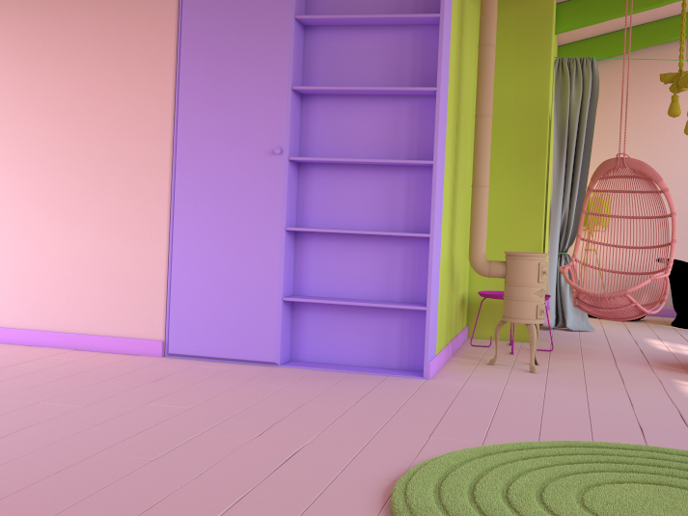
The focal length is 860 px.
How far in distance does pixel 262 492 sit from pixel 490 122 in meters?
3.74

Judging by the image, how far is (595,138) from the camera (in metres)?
10.4

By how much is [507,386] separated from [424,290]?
2.74 ft

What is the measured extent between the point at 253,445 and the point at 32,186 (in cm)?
331

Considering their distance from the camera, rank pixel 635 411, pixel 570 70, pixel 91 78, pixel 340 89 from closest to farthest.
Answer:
pixel 635 411 < pixel 340 89 < pixel 91 78 < pixel 570 70

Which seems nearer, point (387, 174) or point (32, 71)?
point (387, 174)

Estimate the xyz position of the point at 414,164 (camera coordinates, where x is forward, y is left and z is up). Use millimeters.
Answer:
(5592, -463, 615)

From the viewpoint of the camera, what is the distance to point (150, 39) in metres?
5.92

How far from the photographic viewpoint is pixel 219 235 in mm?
5816

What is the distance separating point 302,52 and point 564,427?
3.08m

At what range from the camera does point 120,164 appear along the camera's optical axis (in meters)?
6.01

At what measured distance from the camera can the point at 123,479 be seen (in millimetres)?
3231

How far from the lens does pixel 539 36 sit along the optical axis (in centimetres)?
738

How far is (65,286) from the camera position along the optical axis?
20.2 ft

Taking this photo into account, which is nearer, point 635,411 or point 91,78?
point 635,411

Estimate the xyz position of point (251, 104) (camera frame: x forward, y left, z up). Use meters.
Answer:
(5.73, 0.62, 1.03)

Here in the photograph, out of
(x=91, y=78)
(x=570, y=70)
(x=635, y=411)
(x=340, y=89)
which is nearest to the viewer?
(x=635, y=411)

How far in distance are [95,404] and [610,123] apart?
7821mm

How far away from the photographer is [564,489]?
3133mm

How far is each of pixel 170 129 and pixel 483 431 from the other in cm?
308

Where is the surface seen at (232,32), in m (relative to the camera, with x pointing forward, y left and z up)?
(5.75, 0.75, 1.52)

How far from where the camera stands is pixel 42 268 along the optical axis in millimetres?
6186
